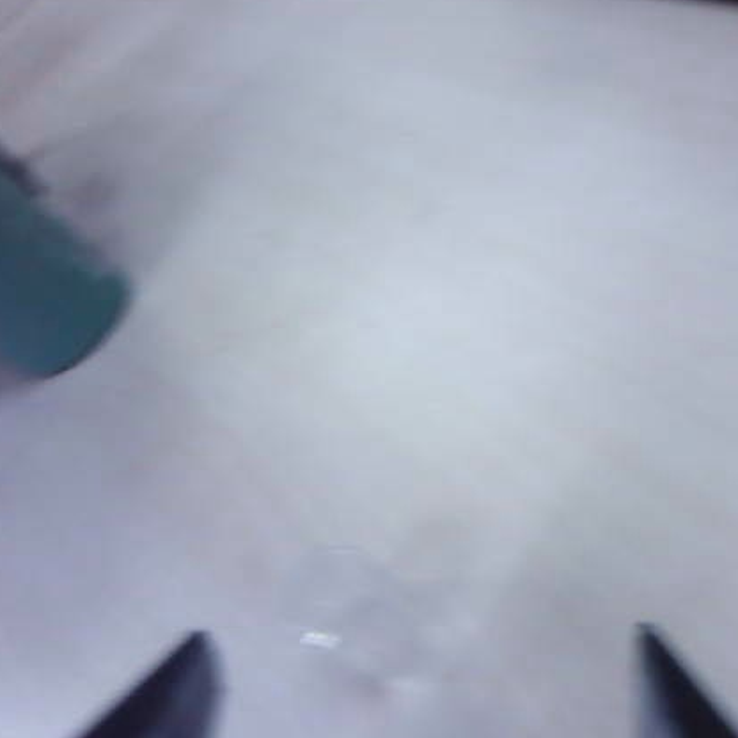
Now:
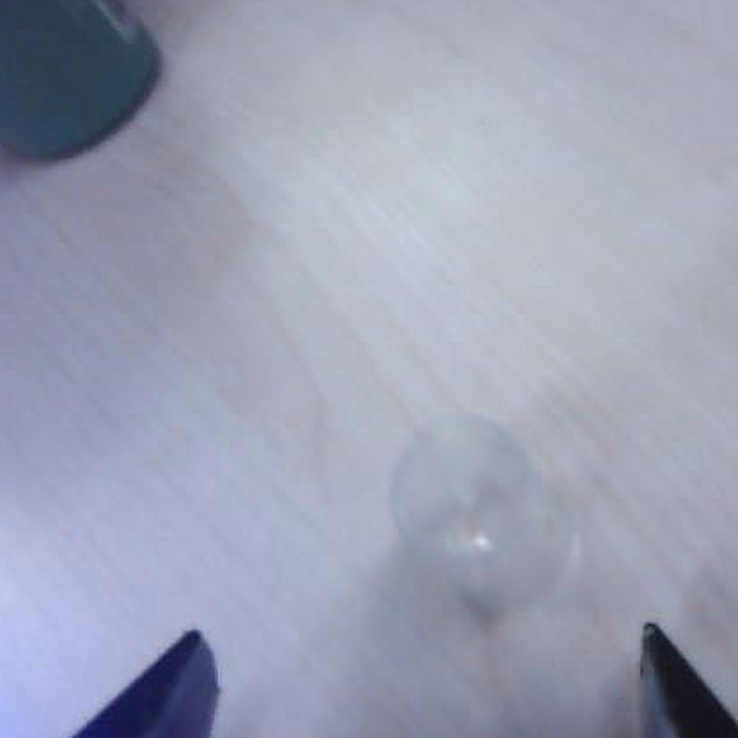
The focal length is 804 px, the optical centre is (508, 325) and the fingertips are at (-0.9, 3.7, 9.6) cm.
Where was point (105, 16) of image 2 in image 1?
[81, 272]
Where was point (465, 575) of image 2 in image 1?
[353, 664]
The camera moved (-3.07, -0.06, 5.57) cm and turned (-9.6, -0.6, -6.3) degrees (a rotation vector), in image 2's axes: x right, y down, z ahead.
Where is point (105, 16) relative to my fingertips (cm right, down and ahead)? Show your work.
Match in image 1: (81, 272)
Lens distortion: small
Corrected for the turn = (81, 272) rotated by (9.6, 0.6, 6.3) degrees = (95, 87)
Parallax in y = 87 − 16 = 71 px
Pixels from centre = 87 − 325 = -238 px
Depth = (focal length × move down − pixels from centre × move ahead) / parallax = (804 × (-0.06) − (-238) × 5.57) / 71 = (-48.24 − (-1325.66)) / 71 = 1277.42 / 71 = 18.0 cm
Right of the camera = (x − centre x) × depth / focal length = (105 − 508) × 18.0 / 804 = -9.0 cm
Down from the camera = (y − centre y) × depth / focal length = (16 − 325) × 18.0 / 804 = -6.9 cm
From the fingertips = (right, down, depth) − fingertips = (-9.0, -6.9, 18.0) − (-0.9, 3.7, 9.6) = (-8.1, -10.6, 8.4) cm
Between the fingers? no
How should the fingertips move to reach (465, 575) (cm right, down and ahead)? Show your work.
Match in image 1: (353, 664)
Lens distortion: small
Corrected for the turn = (353, 664) rotated by (9.6, 0.6, 6.3) degrees = (342, 497)
Parallax in x = 342 − 465 = -123 px
Pixels from centre = 342 − 508 = -166 px
Depth = (focal length × move right − pixels from centre × move ahead) / parallax = (804 × (-3.07) − (-166) × 5.57) / (-123) = (-2468.28 − (-924.62)) / (-123) = -1543.66 / (-123) = 12.6 cm
Right of the camera = (x − centre x) × depth / focal length = (465 − 508) × 12.6 / 804 = -0.7 cm
Down from the camera = (y − centre y) × depth / focal length = (575 − 325) × 12.6 / 804 = 3.9 cm
From the fingertips = (right, down, depth) − fingertips = (-0.7, 3.9, 12.6) − (-0.9, 3.7, 9.6) = (0.2, 0.2, 3.0) cm
Between the fingers? no
